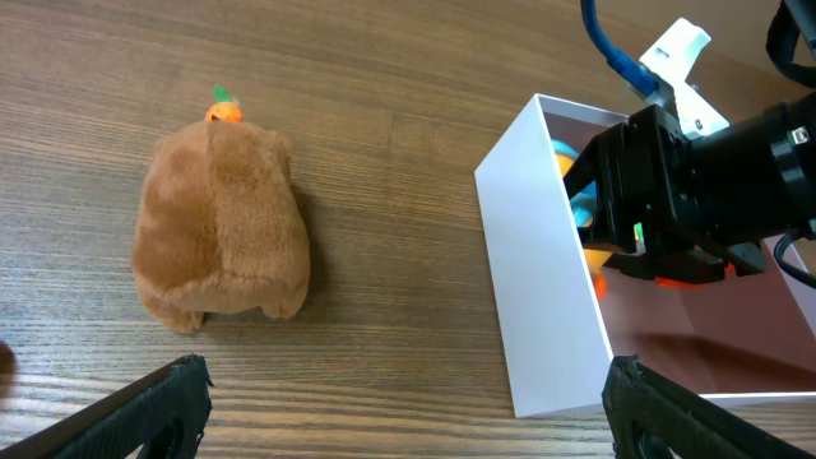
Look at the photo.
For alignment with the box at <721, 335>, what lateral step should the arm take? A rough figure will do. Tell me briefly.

For the box at <721, 335>: 9 in to the right.

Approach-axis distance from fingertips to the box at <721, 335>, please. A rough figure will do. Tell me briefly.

Approximately 7 in.

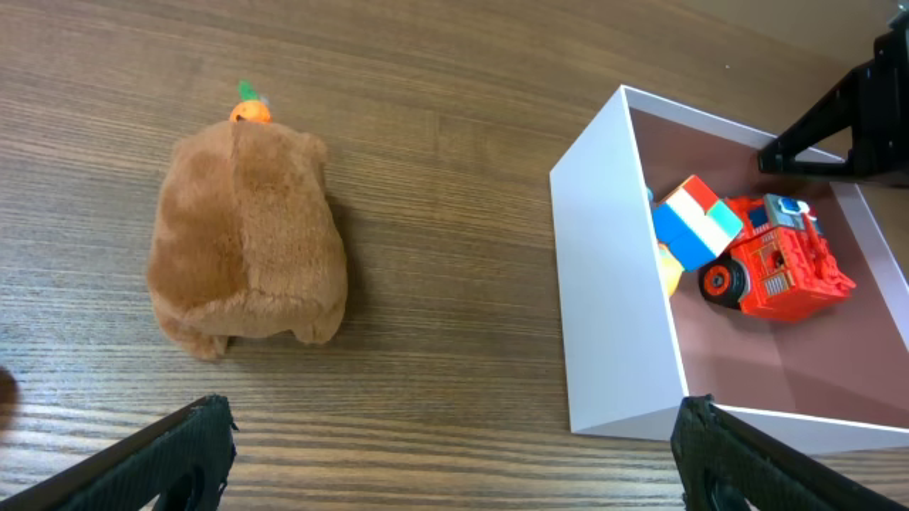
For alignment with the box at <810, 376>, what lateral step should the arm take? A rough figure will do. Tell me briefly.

For the box at <810, 376>: 9 in to the right.

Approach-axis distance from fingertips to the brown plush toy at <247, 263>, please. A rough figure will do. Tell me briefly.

Approximately 3 in.

